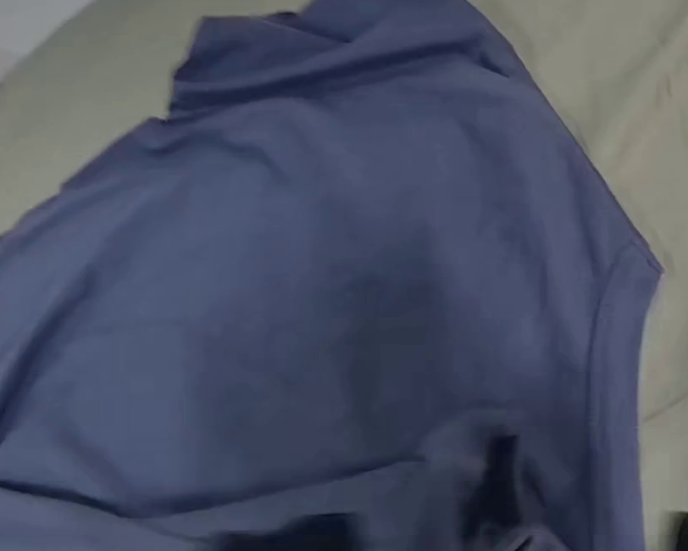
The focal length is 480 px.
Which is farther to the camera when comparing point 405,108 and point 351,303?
point 405,108

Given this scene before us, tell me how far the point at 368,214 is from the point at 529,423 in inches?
4.60

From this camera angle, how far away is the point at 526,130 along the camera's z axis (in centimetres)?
21.1

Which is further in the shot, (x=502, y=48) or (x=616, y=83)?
(x=502, y=48)

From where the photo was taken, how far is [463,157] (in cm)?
21.5

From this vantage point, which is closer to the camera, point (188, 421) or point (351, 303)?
point (351, 303)

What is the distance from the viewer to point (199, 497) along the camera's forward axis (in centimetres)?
22.3

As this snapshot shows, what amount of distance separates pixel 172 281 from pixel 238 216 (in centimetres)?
4.9

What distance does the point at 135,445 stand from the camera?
0.251 metres

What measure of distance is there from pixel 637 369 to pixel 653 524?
55mm

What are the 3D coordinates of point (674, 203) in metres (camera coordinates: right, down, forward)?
(0.133, -0.033, 0.164)

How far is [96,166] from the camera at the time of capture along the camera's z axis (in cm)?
35.3

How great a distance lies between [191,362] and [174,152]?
0.439 feet

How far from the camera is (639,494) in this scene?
12.2cm

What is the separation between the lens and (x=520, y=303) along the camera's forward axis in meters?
0.172

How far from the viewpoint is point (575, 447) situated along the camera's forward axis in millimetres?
140

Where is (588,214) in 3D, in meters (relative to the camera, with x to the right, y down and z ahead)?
(0.098, -0.027, 0.177)

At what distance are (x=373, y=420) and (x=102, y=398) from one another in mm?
182

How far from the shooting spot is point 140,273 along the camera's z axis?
0.885 ft

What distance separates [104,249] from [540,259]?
0.843ft

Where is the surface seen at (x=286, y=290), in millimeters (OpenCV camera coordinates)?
(-26, 6, 220)

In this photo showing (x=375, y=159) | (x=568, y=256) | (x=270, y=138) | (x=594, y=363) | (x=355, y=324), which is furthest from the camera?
(x=270, y=138)

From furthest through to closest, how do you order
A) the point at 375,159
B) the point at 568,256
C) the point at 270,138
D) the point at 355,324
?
the point at 270,138 > the point at 375,159 > the point at 355,324 > the point at 568,256
